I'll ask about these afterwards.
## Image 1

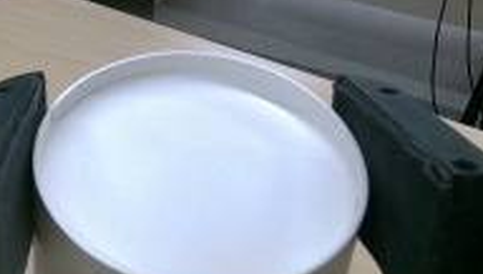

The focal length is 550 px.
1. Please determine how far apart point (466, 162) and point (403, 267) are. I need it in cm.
1.9 cm
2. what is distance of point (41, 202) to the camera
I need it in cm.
7.6 cm
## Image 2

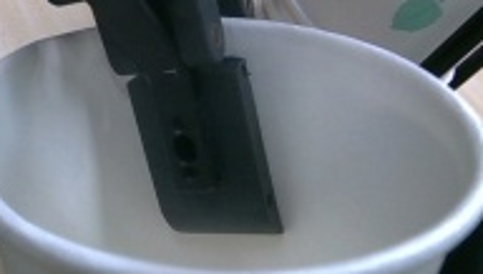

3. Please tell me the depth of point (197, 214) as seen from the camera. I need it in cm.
9.9 cm
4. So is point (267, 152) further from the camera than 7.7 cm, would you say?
Yep
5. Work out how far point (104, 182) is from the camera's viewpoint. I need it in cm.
9.9 cm
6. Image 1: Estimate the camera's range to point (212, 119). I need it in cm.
9.5 cm
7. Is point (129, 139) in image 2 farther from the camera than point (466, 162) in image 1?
Yep
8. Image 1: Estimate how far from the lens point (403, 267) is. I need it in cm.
8.7 cm
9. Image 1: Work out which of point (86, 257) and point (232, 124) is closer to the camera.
Point (86, 257)
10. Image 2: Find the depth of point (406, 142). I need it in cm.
8.9 cm
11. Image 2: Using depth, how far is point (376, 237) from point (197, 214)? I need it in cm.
2.9 cm
